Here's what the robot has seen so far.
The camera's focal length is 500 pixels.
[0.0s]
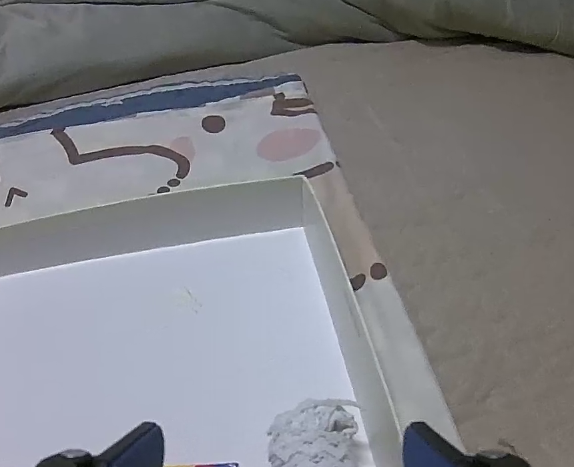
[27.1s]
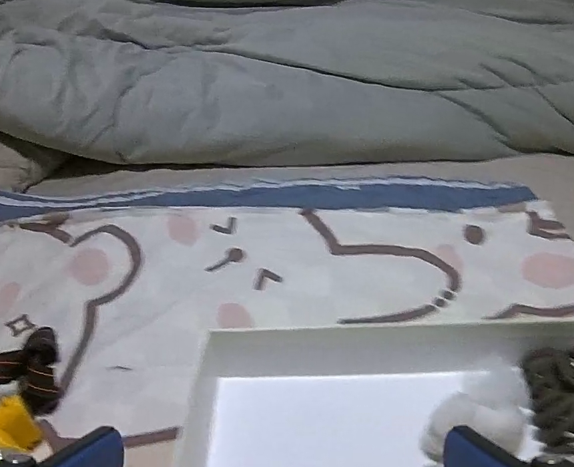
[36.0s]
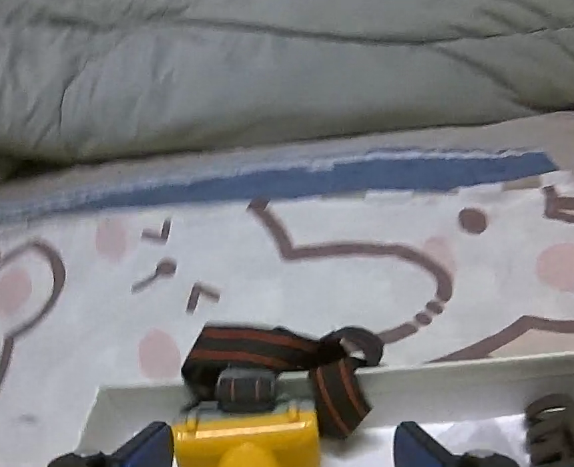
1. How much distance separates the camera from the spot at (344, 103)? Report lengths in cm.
55.3
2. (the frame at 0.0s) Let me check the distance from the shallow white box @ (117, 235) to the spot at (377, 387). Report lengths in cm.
24.0
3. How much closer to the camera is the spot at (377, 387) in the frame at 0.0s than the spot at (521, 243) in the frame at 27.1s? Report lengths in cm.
22.9
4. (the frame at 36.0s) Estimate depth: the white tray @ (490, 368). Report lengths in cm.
23.9
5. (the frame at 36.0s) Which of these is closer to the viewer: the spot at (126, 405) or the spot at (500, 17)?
spot at (126, 405)
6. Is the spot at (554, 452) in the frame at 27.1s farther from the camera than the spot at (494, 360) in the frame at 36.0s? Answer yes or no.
Yes
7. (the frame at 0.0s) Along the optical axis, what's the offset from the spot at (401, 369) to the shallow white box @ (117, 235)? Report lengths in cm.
9.1
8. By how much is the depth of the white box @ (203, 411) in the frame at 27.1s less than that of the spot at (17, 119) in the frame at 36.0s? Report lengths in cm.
24.2
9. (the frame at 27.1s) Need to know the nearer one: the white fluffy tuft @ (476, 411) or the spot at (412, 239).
white fluffy tuft @ (476, 411)
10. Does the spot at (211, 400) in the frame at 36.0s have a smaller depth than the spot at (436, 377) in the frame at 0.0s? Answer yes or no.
Yes
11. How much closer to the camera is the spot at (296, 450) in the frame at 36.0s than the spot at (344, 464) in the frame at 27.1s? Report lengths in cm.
8.2
